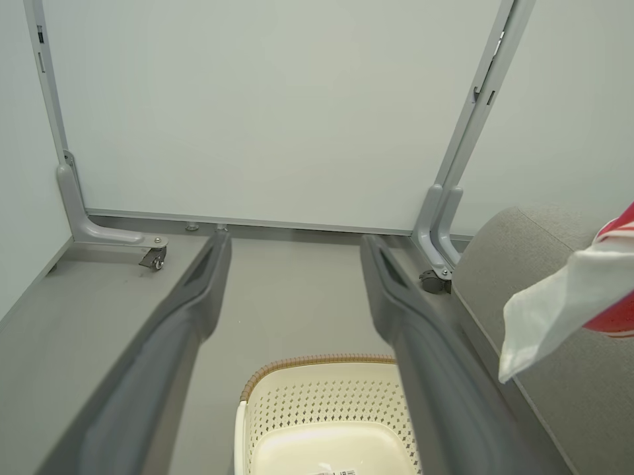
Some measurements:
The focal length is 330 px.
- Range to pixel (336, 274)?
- 0.895 m.
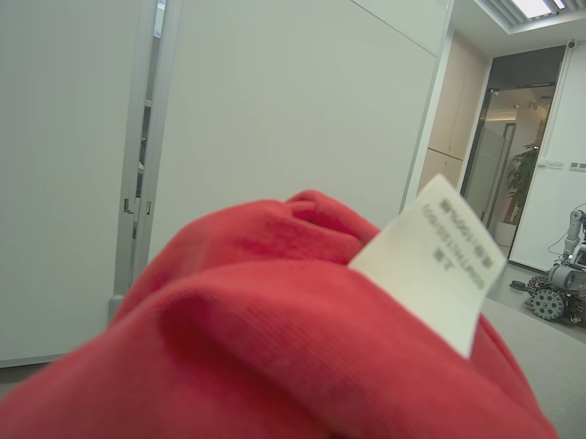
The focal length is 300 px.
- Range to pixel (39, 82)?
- 0.678 m.
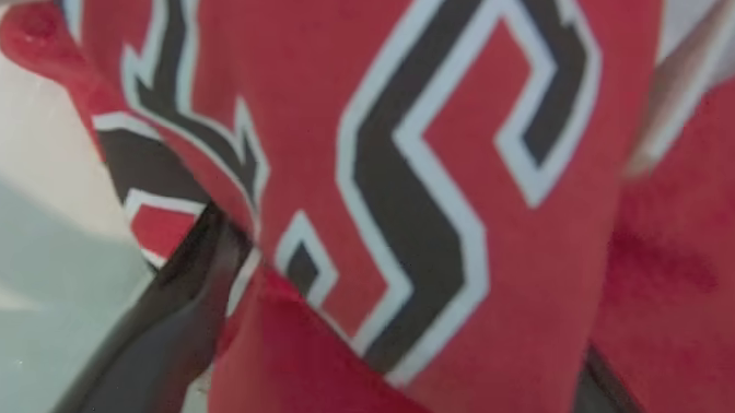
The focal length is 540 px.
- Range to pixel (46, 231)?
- 0.119 m.
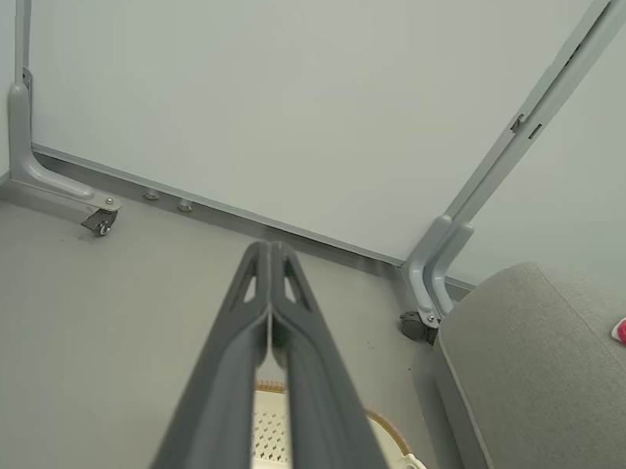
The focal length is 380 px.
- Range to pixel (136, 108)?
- 0.732 m.
